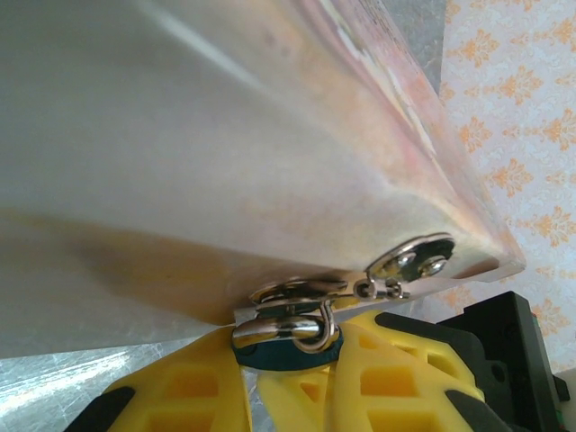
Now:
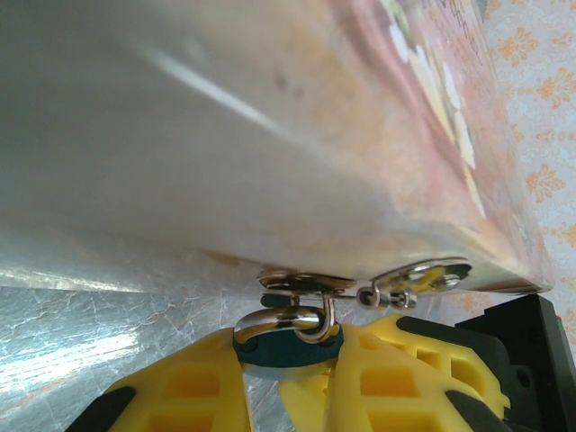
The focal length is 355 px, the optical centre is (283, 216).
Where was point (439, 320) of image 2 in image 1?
[422, 318]
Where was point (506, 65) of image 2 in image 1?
[470, 65]
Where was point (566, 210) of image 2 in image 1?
[536, 202]
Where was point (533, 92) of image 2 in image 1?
[497, 90]
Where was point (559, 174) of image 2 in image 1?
[527, 167]
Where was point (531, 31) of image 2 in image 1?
[490, 32]
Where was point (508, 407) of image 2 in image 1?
hidden
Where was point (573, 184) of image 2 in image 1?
[541, 176]
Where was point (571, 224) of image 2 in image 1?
[541, 215]
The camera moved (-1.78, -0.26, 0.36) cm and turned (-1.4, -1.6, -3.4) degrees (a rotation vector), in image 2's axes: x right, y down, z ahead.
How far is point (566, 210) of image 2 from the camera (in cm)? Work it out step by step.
Same point in image 1: (536, 202)
Lens distortion: small
Without the rotation = (536, 202) rotated by (1.4, 1.6, 3.4) degrees = (552, 209)
Disparity in x = 552 - 566 = -14 px
Pixels from centre = 552 - 283 = 269 px
Depth = (focal length * move right - pixels from centre * move ahead) / disparity = (355 * (-1.78) - 269 * 0.36) / (-14) = (-631.9 - 96.84) / (-14) = -728.74 / (-14) = 52.1 cm
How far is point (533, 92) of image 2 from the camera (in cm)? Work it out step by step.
Same point in image 1: (497, 90)
Lens distortion: small
Without the rotation = (497, 90) rotated by (1.4, 1.6, 3.4) degrees = (520, 91)
Disparity in x = 520 - 533 = -13 px
Pixels from centre = 520 - 283 = 237 px
Depth = (focal length * move right - pixels from centre * move ahead) / disparity = (355 * (-1.78) - 237 * 0.36) / (-13) = (-631.9 - 85.32) / (-13) = -717.22 / (-13) = 55.2 cm
